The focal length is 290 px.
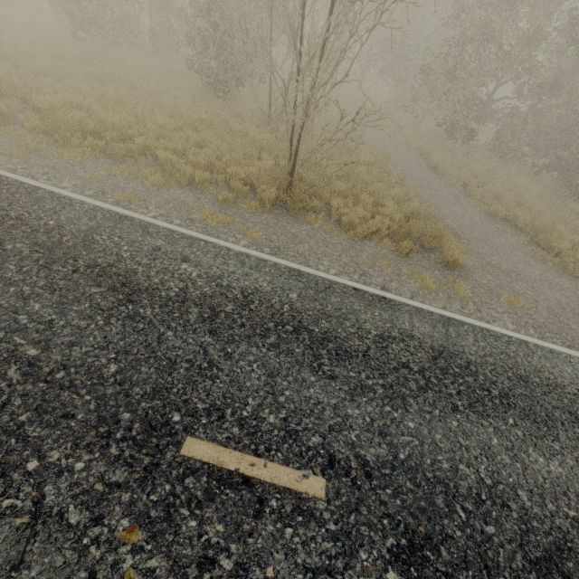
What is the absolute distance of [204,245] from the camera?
18.1ft

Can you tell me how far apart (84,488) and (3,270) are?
3.24 metres

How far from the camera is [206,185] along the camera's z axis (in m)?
7.45

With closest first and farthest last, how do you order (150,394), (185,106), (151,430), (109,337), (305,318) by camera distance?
(151,430)
(150,394)
(109,337)
(305,318)
(185,106)

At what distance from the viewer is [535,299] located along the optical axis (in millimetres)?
7281

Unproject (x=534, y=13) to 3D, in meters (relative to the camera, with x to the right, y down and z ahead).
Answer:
(11.54, -13.04, 13.66)

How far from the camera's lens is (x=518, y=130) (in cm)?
1773

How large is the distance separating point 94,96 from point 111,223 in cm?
784

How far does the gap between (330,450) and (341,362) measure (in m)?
1.23

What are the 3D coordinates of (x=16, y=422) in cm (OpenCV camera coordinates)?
(-259, 127, 275)

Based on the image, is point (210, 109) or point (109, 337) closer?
point (109, 337)

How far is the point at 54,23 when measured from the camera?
17.2 meters

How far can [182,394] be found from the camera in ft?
10.8

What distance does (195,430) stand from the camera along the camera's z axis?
10.1ft

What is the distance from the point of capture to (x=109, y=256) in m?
4.66

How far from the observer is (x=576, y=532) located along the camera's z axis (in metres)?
3.21

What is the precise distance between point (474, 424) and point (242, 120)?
484 inches

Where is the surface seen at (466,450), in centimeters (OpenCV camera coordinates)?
(221, 201, 362)

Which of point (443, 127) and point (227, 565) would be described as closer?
point (227, 565)

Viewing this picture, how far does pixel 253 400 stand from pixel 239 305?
5.15ft

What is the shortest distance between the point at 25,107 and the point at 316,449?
40.6ft

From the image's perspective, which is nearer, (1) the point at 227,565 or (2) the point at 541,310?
(1) the point at 227,565

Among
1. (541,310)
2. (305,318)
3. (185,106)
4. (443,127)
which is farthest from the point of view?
(443,127)
